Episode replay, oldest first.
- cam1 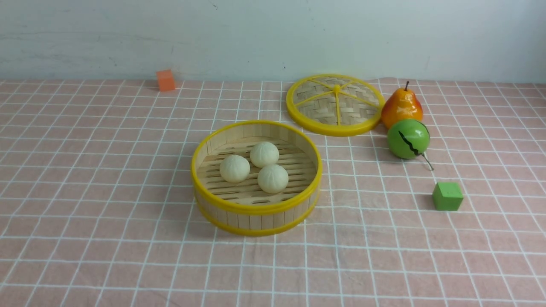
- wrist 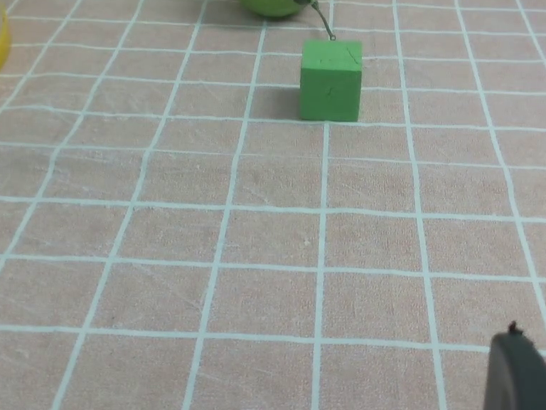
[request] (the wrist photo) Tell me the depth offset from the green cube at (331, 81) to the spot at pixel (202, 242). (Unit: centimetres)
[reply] about -5.9 cm
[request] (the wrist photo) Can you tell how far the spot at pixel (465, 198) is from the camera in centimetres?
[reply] about 33.1 cm
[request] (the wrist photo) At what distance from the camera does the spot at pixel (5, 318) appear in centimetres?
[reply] about 28.1 cm
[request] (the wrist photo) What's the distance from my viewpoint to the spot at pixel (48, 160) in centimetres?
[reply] about 36.4 cm
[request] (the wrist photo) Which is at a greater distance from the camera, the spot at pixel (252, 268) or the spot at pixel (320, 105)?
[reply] the spot at pixel (320, 105)
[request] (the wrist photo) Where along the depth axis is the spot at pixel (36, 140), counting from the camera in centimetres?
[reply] about 37.8 cm
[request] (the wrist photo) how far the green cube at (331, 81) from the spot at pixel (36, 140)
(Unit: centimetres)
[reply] about 17.2 cm
